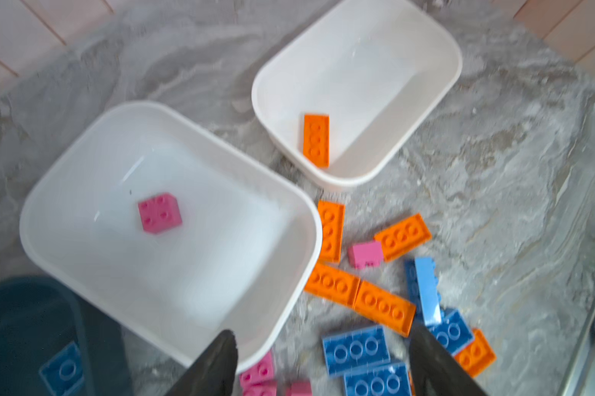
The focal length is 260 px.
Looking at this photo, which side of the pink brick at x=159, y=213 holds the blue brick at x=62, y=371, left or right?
left
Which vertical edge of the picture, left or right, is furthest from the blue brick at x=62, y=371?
right
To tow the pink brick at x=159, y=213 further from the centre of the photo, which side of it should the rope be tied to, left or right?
left
